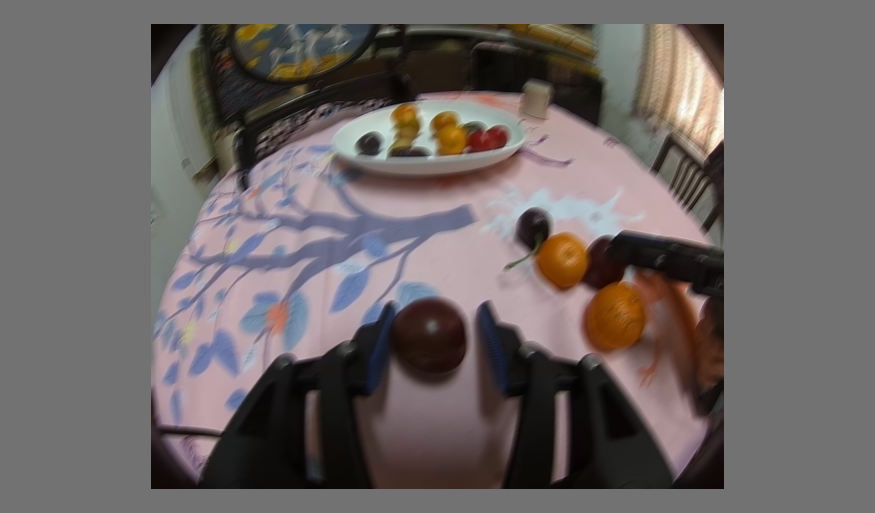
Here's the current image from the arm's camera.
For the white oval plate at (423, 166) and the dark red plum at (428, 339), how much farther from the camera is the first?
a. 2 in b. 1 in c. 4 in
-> c
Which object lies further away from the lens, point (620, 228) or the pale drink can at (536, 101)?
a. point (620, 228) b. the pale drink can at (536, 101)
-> b
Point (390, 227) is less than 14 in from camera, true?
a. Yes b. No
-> a
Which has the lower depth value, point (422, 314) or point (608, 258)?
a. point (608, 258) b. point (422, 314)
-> b
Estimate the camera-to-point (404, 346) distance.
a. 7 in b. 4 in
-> b
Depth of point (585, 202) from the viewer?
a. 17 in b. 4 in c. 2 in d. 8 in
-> d
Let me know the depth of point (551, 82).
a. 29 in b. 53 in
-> b
